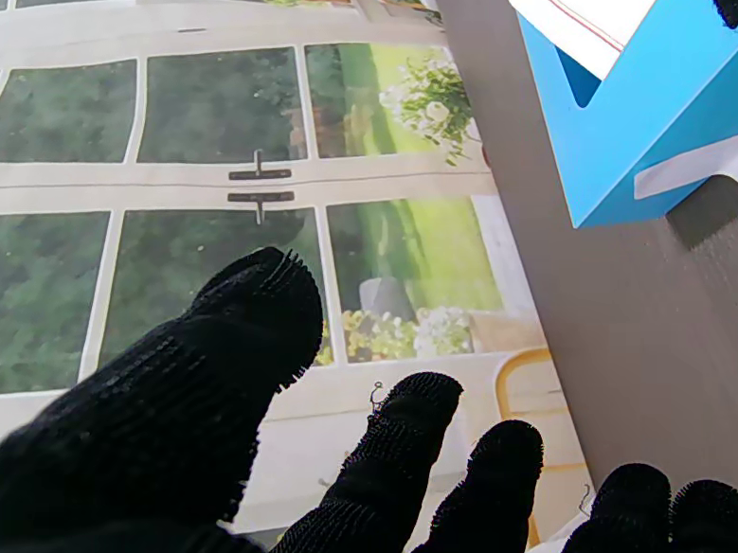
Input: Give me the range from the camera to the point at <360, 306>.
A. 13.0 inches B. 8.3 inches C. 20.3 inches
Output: C
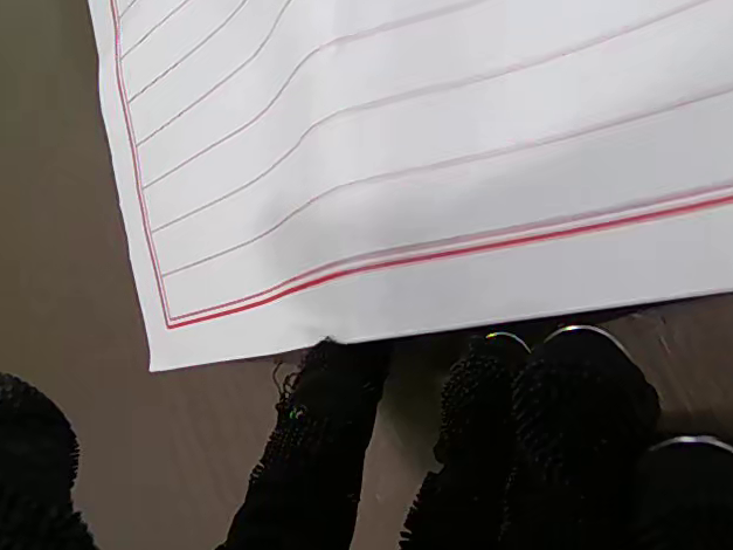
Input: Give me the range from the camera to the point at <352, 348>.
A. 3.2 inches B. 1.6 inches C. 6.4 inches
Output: C
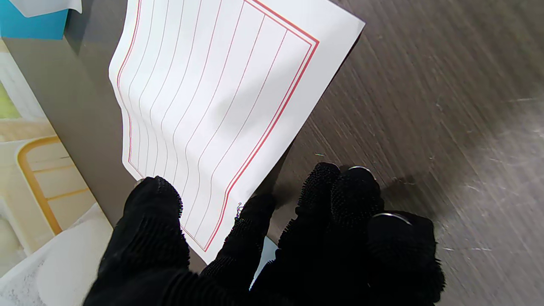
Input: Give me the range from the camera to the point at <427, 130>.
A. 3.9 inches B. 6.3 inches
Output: A
